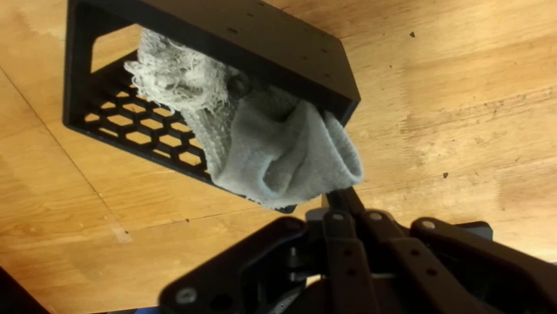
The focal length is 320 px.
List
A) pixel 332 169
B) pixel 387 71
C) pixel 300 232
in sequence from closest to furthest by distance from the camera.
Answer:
pixel 300 232
pixel 332 169
pixel 387 71

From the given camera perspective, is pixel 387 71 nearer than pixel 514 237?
Yes

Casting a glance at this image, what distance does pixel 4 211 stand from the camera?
403 mm

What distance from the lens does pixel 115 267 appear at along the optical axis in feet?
1.455

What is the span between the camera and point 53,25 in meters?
0.275

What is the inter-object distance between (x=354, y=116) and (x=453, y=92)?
0.277ft

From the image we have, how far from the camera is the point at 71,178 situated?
0.364m

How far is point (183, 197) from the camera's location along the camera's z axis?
0.365m

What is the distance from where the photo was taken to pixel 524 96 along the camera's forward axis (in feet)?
0.890

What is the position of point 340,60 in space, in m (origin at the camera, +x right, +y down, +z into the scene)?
(0.038, -0.061, 0.200)

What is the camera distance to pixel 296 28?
0.732 ft

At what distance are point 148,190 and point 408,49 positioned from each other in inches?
11.90

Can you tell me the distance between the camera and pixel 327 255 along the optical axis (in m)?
0.095

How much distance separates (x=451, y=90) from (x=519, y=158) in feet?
0.336

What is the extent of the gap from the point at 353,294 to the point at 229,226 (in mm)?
319

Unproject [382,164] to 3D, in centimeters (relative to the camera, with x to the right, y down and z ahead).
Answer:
(10.3, 0.6, 31.9)

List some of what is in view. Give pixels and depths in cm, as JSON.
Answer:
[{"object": "black box", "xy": [278, 48], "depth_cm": 16.3}, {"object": "grey towel", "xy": [287, 153], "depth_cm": 16.6}]

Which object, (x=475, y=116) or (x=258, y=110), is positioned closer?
(x=258, y=110)
